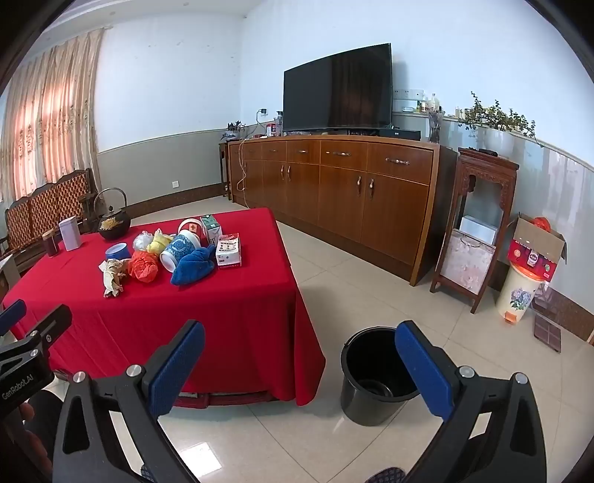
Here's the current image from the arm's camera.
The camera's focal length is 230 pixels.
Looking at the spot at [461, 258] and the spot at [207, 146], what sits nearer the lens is the spot at [461, 258].
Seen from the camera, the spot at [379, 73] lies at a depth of 1084 millimetres.
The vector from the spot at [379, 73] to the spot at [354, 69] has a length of 230 millimetres.
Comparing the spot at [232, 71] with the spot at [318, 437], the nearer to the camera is the spot at [318, 437].
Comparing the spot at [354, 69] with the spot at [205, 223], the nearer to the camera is the spot at [205, 223].
